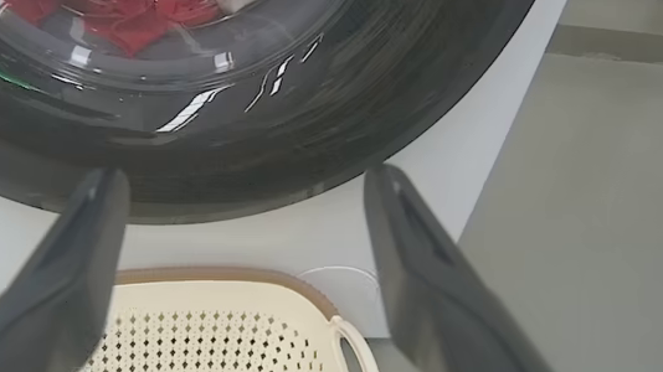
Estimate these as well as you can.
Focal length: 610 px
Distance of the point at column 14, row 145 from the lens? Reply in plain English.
About 38.8 cm.
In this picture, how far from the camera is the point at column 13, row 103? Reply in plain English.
37.8 cm.
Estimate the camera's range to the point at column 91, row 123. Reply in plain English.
Around 39.9 cm.
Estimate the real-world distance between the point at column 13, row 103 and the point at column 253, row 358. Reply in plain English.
It's about 33.7 cm.
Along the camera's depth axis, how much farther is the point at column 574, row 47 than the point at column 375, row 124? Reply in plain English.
About 103.0 cm further away.
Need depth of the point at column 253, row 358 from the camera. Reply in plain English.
Its depth is about 59.3 cm.
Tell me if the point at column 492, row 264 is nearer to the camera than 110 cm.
Yes.
